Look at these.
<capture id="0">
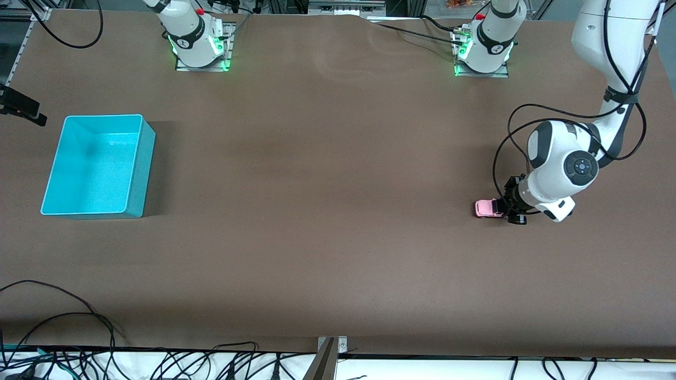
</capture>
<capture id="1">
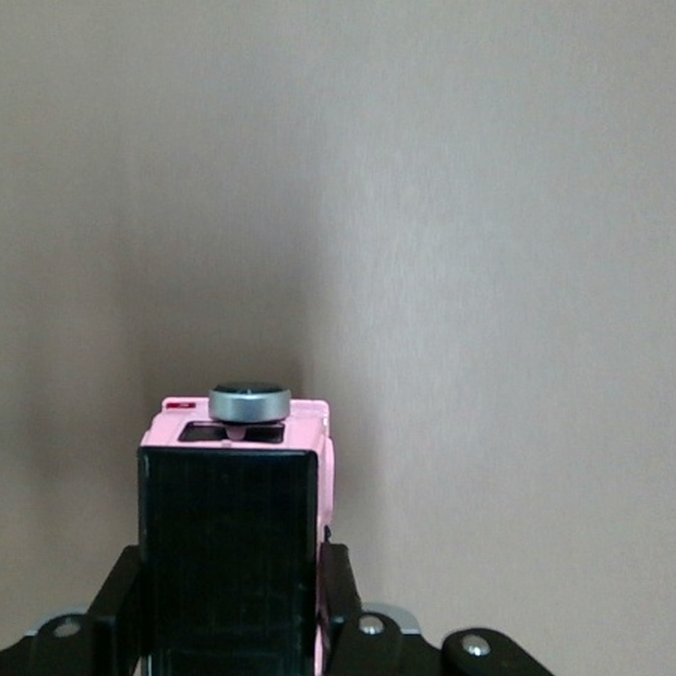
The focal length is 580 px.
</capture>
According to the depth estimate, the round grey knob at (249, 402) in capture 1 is 14 centimetres from the camera.
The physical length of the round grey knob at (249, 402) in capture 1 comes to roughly 2 centimetres.
